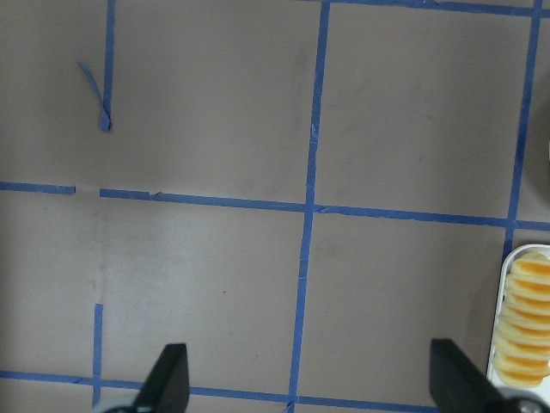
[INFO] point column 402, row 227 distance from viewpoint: 47.2 cm.
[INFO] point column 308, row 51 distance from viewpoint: 45.3 cm.
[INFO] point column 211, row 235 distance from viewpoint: 47.8 cm.
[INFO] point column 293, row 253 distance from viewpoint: 47.9 cm.
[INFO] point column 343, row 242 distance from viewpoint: 47.6 cm.
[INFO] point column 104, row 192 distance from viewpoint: 47.3 cm.
